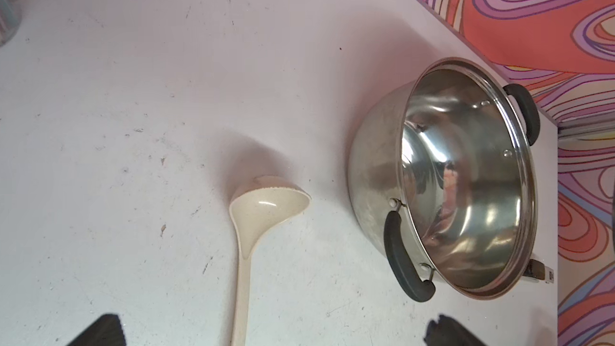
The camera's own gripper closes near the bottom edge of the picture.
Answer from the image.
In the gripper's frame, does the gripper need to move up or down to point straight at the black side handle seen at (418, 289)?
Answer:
Down
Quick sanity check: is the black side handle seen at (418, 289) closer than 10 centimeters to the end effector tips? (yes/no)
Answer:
No
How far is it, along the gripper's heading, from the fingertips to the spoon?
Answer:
About 21.6 centimeters
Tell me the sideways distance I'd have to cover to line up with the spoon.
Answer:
Left 0.7 centimeters
